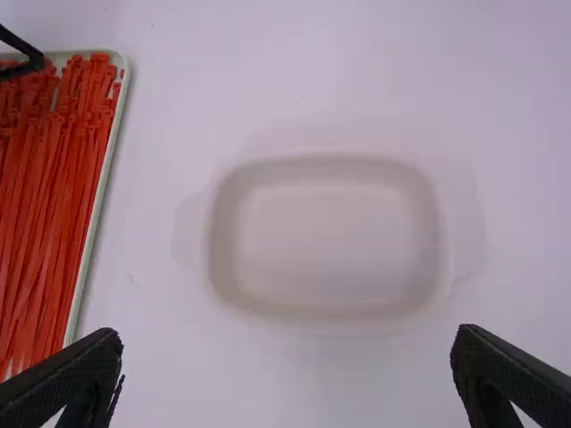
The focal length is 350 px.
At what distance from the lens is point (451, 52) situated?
1.125 feet

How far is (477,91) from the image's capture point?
0.328 meters

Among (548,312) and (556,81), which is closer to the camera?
(548,312)

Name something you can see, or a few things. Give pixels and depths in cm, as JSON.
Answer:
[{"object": "dish", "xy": [326, 236], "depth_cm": 30.9}]

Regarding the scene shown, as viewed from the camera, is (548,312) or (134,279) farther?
(134,279)

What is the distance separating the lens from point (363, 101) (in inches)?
13.44

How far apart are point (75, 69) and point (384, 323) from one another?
41.6 cm

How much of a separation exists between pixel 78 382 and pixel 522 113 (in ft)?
1.242

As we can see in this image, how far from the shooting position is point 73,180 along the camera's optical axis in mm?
348

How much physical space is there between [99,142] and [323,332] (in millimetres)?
288

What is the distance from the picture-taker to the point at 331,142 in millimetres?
334

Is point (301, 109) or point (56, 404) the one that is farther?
point (301, 109)

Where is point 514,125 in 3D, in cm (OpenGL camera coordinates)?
(20.7, 8.4, -31.4)

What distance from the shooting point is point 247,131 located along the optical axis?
35.0 cm

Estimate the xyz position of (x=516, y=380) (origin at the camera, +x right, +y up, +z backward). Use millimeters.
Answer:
(46, -32, -69)

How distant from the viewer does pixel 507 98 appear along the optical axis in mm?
322

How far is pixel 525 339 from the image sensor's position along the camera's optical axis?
26.8 cm

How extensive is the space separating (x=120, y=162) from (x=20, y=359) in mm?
203
